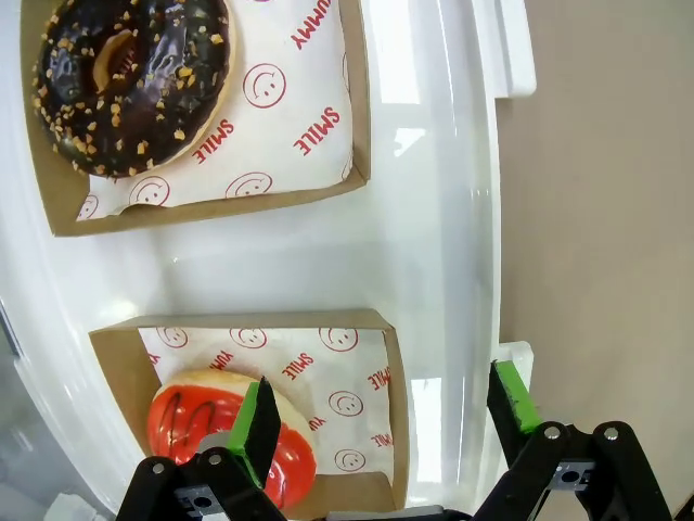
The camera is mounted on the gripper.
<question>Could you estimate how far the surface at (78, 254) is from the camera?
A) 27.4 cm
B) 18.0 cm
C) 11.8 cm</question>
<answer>B</answer>
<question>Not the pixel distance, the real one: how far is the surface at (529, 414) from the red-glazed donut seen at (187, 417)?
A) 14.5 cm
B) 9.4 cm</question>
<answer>A</answer>
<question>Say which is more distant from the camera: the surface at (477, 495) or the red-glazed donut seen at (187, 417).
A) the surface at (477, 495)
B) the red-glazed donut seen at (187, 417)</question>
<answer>A</answer>
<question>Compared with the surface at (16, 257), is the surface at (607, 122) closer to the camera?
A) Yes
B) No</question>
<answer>A</answer>
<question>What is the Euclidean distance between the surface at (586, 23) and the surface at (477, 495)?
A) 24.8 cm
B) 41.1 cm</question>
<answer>A</answer>
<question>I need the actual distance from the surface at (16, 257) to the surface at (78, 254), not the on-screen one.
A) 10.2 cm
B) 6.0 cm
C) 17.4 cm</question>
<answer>B</answer>
